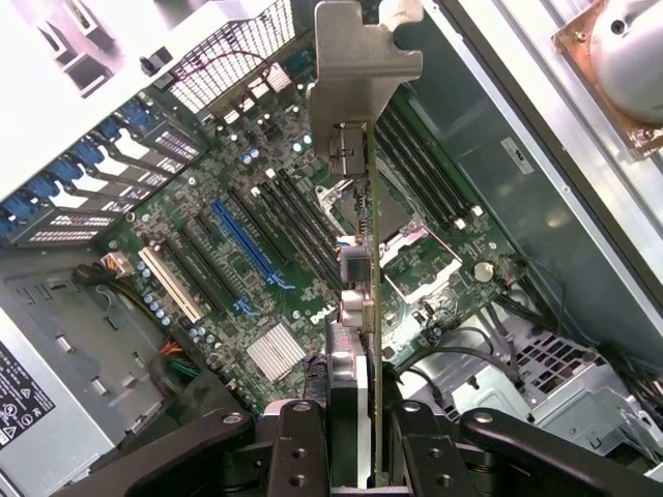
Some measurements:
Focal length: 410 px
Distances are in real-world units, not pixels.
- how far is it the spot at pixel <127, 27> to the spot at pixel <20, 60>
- 11.6 centimeters
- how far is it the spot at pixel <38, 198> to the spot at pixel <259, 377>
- 24.2 centimeters
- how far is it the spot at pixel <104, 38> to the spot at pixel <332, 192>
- 26.9 centimeters
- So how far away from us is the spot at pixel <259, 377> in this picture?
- 40.3 centimeters
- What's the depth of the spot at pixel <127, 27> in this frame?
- 40.1 centimeters
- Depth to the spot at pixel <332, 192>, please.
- 39.4 centimeters
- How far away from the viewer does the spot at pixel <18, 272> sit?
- 28.8 centimeters
